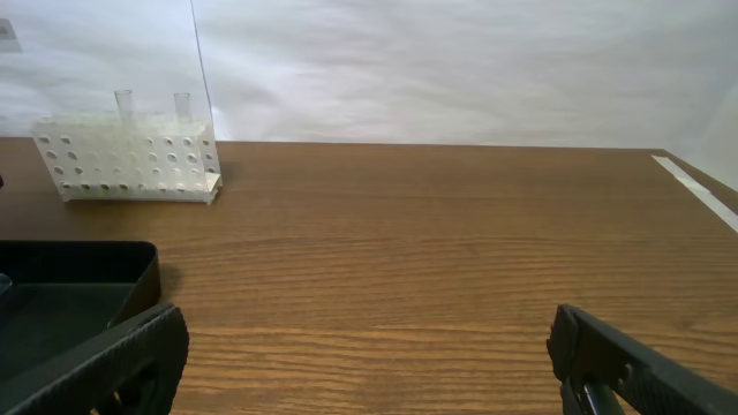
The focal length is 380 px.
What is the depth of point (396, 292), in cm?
34.4
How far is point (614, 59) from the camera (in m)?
0.562
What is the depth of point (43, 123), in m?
0.405
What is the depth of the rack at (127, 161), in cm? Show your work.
Real size ≈ 18.9 cm
Edge pixels: (36, 144), (214, 147)
Size in pixels = sqrt((214 - 36)^2 + (147 - 144)^2) = 178 px
Distance = focal length * real size / size in pixels = 380 * 18.9 / 178 = 40.3 cm
